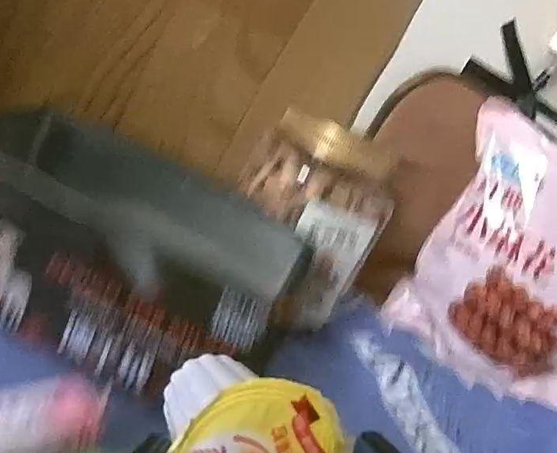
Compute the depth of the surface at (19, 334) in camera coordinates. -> 29.0 cm
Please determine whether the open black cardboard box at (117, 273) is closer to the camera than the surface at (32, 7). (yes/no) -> yes
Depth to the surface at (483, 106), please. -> 50.3 cm
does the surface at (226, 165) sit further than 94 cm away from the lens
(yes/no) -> no
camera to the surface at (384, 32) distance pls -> 45.7 cm
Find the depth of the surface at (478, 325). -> 51.4 cm
